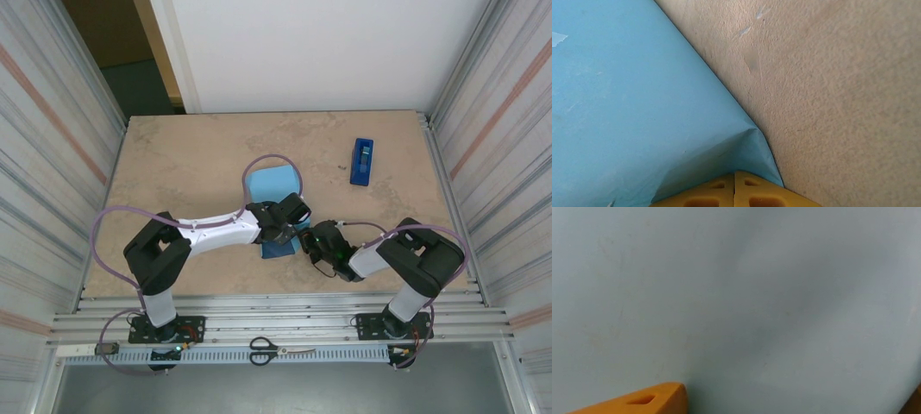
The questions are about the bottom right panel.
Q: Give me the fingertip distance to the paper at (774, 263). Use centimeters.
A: about 3.8 cm
